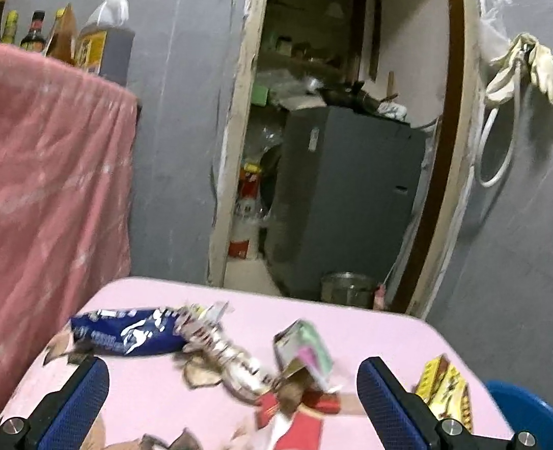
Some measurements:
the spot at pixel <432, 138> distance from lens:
123.0 cm
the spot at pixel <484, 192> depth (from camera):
89.0 cm
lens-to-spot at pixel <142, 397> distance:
18.5 cm
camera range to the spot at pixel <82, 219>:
34.9 cm
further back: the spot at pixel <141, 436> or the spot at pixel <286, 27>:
The spot at pixel <286, 27>
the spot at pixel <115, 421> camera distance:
15.5 cm
